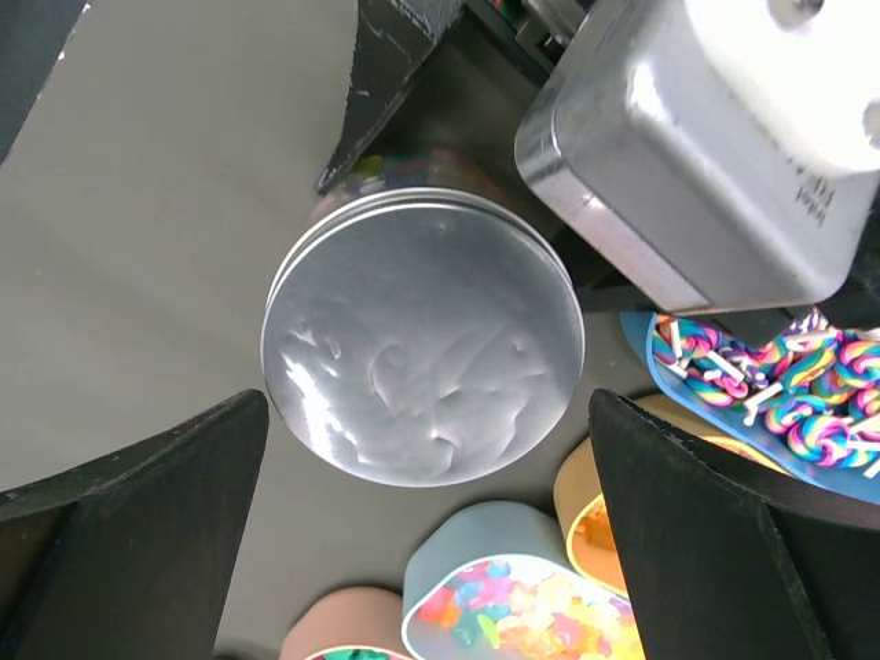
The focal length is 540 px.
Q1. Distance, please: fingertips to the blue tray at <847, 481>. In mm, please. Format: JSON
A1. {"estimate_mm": 235}

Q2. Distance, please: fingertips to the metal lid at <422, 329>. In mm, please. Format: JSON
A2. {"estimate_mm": 25}

